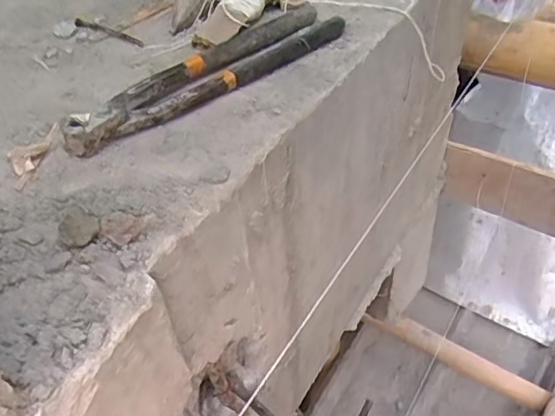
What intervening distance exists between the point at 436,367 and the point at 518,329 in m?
0.259

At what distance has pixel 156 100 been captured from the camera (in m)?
0.362

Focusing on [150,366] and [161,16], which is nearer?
[150,366]

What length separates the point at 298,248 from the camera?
1.437 ft

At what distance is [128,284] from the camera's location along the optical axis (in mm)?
267

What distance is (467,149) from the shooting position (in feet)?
2.674

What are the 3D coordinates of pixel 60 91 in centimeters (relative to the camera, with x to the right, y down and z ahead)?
(-15.1, -8.2, 39.3)

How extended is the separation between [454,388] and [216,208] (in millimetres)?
1509

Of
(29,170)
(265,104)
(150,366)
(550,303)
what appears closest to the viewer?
(150,366)

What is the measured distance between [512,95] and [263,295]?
1.378 metres

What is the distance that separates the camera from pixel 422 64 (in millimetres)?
535

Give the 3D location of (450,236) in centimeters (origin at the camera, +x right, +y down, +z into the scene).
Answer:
(51.5, 8.6, 166.6)

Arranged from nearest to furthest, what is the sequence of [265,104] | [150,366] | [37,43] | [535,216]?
1. [150,366]
2. [265,104]
3. [37,43]
4. [535,216]

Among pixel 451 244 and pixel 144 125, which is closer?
pixel 144 125

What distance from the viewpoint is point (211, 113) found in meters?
0.360

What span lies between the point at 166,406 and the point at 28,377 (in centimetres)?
9.2

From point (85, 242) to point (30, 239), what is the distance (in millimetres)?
34

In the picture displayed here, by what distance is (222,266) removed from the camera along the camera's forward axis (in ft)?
1.106

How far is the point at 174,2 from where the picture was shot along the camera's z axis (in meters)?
0.449

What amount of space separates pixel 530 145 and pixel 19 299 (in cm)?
148.1

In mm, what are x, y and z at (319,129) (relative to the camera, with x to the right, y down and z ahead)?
(29, -54, 386)

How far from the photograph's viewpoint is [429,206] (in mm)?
826

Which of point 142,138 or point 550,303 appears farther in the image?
point 550,303
